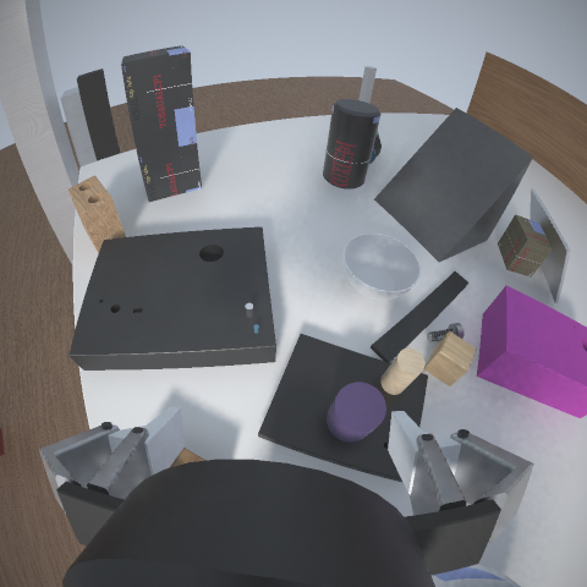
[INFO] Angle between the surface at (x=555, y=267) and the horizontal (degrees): 59 deg
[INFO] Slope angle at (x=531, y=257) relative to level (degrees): 90 deg
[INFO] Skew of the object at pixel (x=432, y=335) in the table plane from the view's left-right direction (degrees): 10 deg
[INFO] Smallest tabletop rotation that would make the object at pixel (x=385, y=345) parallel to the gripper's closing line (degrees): 40 deg
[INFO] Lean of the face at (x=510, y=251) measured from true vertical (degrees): 0 deg
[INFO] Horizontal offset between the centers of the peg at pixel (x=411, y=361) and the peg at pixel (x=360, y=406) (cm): 5 centimetres
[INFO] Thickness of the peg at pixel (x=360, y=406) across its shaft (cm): 4 centimetres
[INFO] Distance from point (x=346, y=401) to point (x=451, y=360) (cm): 11 centimetres
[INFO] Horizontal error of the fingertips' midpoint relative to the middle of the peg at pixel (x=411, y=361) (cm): 12 centimetres
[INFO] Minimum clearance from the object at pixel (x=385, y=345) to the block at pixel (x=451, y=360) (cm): 2 centimetres
